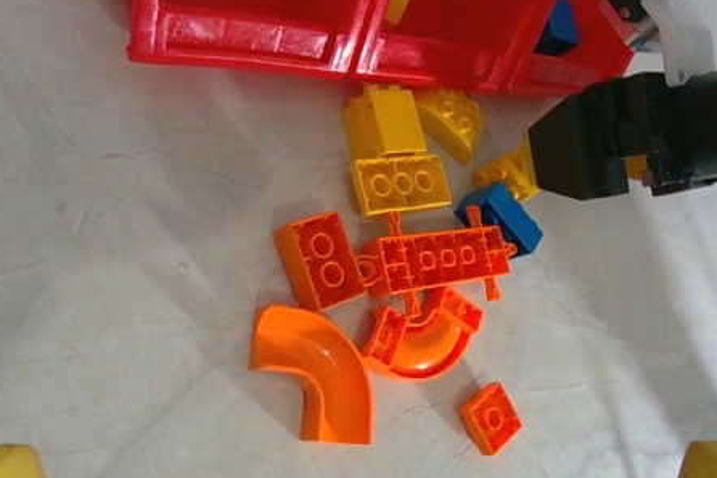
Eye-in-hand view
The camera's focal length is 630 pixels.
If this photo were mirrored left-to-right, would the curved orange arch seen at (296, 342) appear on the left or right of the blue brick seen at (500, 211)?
right

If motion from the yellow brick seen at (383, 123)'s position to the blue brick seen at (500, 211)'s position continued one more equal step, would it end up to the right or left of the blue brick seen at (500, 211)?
right

